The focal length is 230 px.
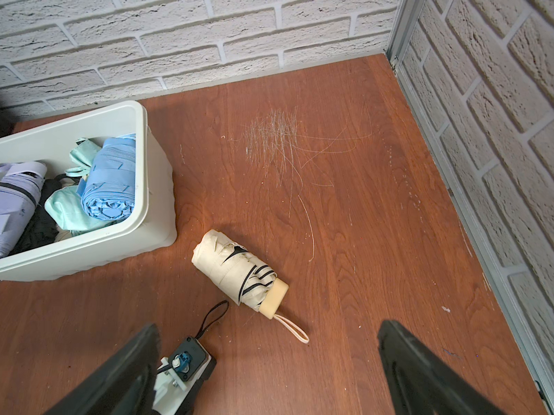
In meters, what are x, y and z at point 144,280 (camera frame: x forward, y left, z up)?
(0.401, 0.228, -0.117)

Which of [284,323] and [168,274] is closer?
[284,323]

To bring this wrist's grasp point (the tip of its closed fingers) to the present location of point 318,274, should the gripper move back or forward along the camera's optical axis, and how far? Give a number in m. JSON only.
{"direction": "forward", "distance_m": 0.283}

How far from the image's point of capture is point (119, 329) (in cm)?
37.6

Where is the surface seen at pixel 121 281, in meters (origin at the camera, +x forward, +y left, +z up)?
(0.405, 0.272, -0.120)

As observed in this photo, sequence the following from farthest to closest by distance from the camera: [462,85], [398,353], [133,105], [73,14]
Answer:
[73,14] → [462,85] → [133,105] → [398,353]

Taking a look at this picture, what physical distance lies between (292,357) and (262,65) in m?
0.59

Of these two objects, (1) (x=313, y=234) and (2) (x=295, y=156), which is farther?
(2) (x=295, y=156)

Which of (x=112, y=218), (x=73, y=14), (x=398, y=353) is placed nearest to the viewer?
(x=398, y=353)

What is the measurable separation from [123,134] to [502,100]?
1.954 ft

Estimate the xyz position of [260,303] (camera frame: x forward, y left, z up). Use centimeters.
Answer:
(34.0, 2.5, -12.9)

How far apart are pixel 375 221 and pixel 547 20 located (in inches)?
11.64

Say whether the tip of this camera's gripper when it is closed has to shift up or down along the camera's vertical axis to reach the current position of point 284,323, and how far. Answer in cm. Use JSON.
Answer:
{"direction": "down", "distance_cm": 10.6}

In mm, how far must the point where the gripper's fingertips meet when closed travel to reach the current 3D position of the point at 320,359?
291

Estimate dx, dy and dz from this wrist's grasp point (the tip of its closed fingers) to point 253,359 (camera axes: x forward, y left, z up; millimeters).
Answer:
(247, 34, -158)

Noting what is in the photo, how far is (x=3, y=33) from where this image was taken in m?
0.44

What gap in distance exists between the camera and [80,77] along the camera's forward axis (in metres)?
0.53

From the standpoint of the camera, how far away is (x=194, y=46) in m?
0.52

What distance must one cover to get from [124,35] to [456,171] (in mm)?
715

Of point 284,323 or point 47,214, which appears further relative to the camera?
point 47,214

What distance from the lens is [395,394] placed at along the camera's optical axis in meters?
0.09

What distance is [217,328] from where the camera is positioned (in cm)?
36.3

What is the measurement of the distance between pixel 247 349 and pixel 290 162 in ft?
1.02

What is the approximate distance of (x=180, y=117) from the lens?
539 mm

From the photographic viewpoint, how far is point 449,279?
1.183 ft

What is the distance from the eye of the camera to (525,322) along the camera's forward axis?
0.35m

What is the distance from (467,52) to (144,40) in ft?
2.01
